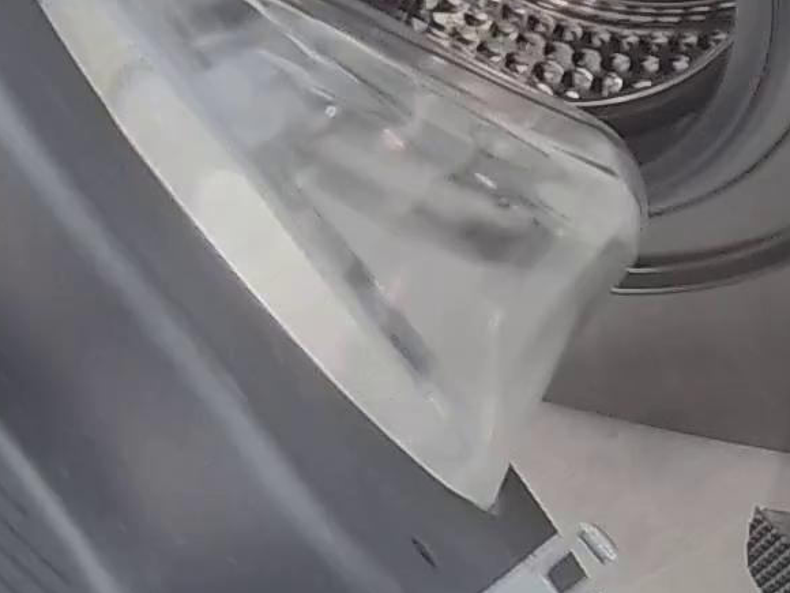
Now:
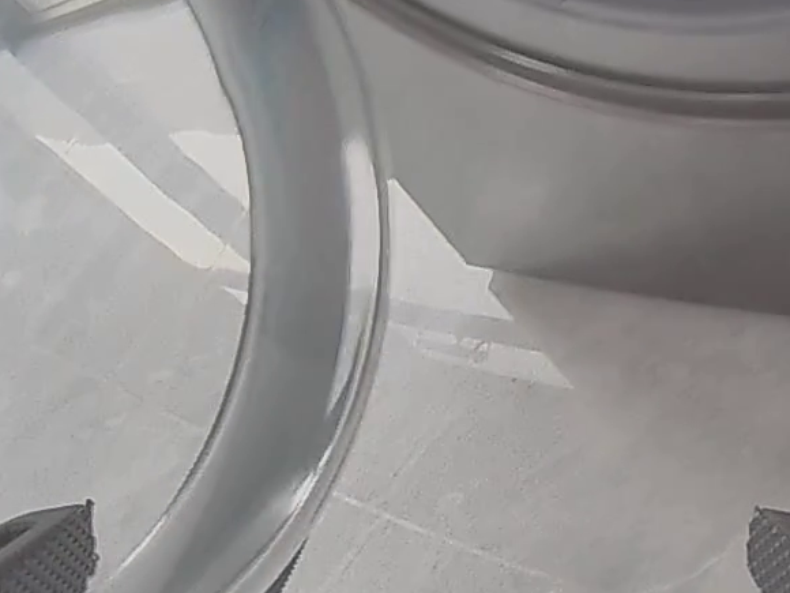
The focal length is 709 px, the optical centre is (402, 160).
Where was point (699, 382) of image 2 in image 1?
[572, 472]
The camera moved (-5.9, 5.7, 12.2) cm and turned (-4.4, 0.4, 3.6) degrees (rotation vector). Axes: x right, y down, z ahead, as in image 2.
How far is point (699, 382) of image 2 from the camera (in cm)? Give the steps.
Match in image 1: (572, 472)
Lens distortion: too large to triangulate
Depth ≈ 49.7 cm
